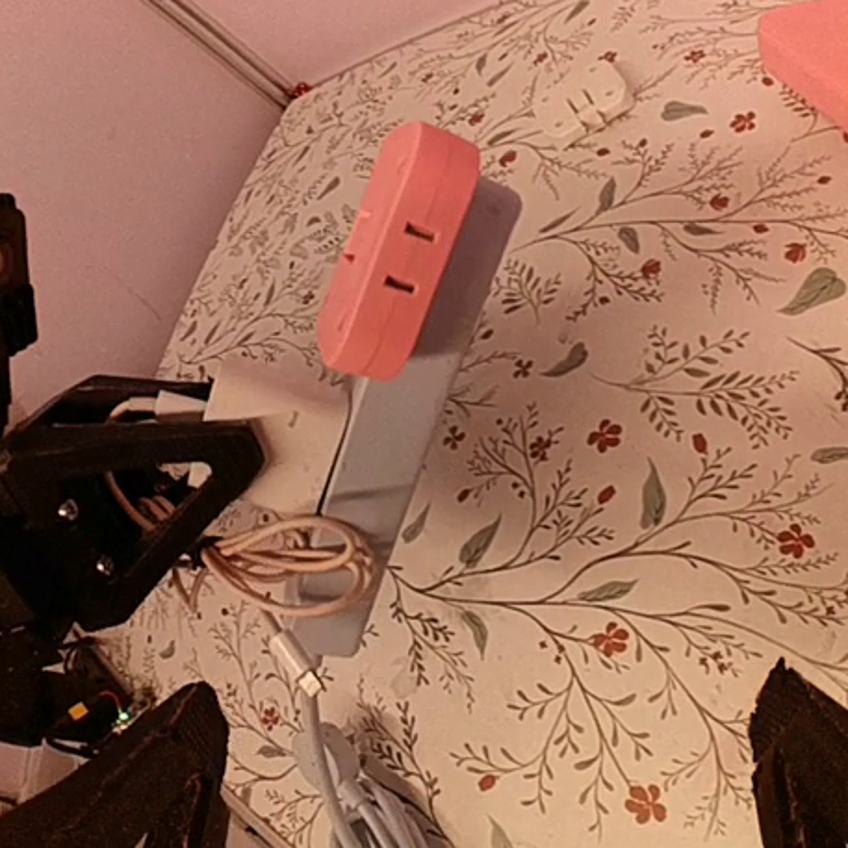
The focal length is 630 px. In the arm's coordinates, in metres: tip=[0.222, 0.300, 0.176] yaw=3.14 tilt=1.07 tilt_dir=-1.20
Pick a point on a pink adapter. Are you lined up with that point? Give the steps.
Pink adapter: pixel (418, 193)
Going straight down, the gripper lands at: (734, 703)
Error right in the image ~ -0.005 m
Error up in the image ~ 0.109 m
Image right, in the arm's axes = (cos(yaw), sin(yaw)) = (cos(3.14), sin(3.14)) = (-1.000, 0.002)
Image up, in the arm's axes = (-sin(yaw), cos(yaw)) = (-0.002, -1.000)
Move = error right * image right + error up * image up = -0.005 * (-1.000, 0.002) + 0.109 * (-0.002, -1.000) = (0.005, -0.109) m
Goal = tip + move = (0.222, 0.300) + (0.005, -0.109) = (0.227, 0.191) m
Length of the move = sqrt(0.005**2 + (-0.109)**2) = 0.109 m
Lined up (within 0.02 m)? 0.109 >= 0.02, so no
